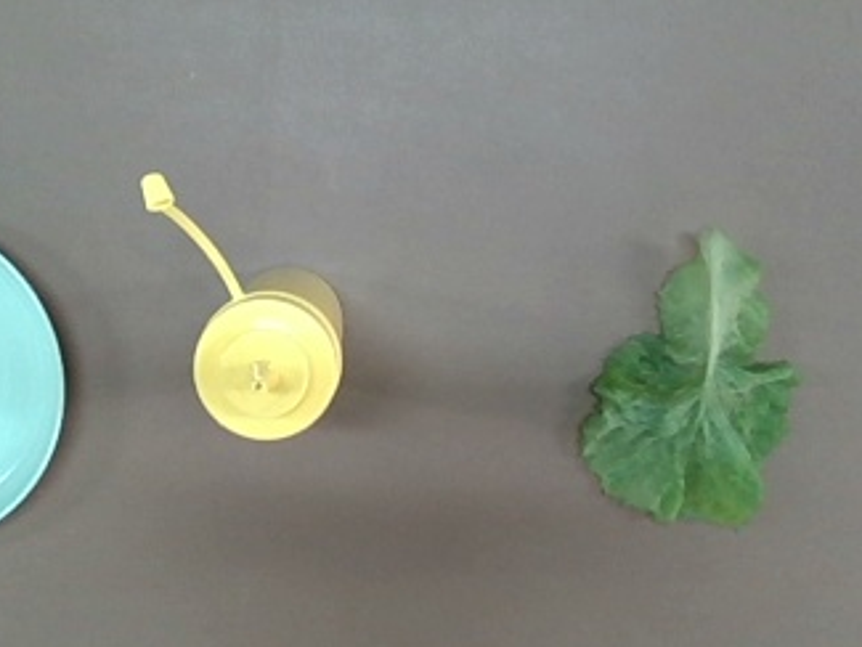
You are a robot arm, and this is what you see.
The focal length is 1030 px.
The green lettuce leaf is approximately four inches in width.
The maximum extent of the green lettuce leaf is roughly six inches.
The distance between the camera and the green lettuce leaf comes out to twenty-three inches.
